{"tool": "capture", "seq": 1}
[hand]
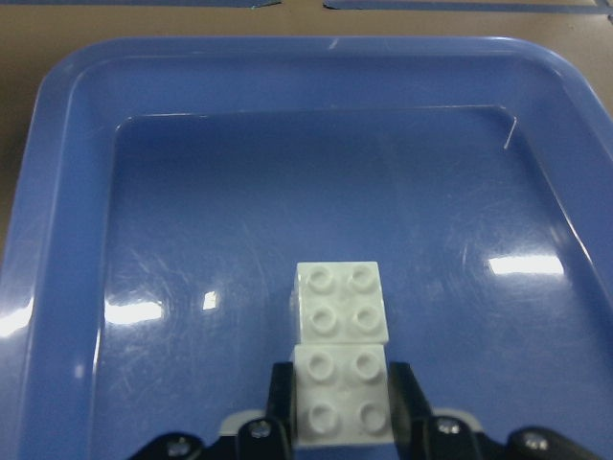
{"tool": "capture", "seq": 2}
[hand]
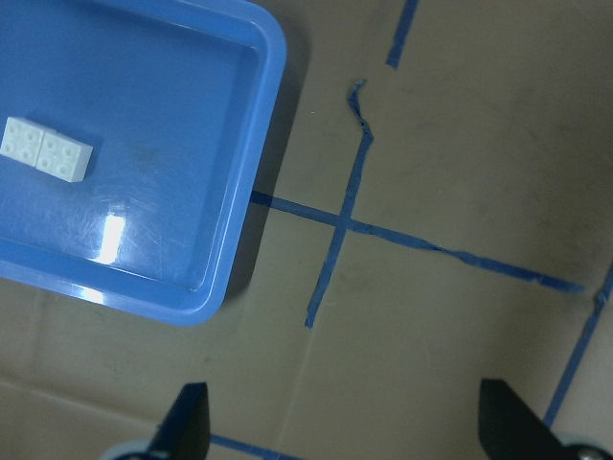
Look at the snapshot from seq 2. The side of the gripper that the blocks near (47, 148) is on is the left.
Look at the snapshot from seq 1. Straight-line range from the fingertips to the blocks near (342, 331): 23 mm.
